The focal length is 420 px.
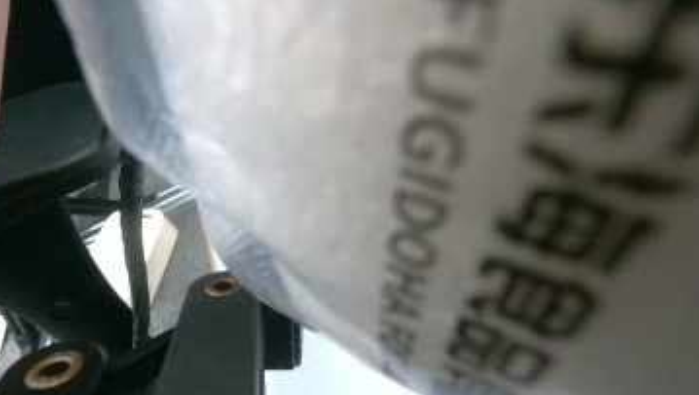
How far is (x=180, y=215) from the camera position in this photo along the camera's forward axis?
1.240m

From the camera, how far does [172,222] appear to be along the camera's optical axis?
1223 mm

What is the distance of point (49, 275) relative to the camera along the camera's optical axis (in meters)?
0.288

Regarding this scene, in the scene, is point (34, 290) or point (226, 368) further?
point (34, 290)

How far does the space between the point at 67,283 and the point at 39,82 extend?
145mm

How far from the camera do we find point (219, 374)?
6.8cm

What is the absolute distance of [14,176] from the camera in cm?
20.3

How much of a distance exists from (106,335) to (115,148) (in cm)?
21.3

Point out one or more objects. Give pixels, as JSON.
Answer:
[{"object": "printed white bag", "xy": [458, 141]}]

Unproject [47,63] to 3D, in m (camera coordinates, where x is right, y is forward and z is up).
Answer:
(-0.192, 0.257, 0.086)

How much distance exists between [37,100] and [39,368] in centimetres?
24.5

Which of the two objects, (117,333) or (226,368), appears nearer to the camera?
(226,368)

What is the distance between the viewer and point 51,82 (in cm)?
26.0

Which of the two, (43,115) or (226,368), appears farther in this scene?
(43,115)

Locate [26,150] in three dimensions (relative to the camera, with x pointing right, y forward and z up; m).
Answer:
(-0.172, 0.215, 0.025)

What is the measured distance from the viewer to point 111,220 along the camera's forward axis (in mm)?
1175

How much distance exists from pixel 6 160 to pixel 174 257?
3.322 feet

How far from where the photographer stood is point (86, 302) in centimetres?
32.5
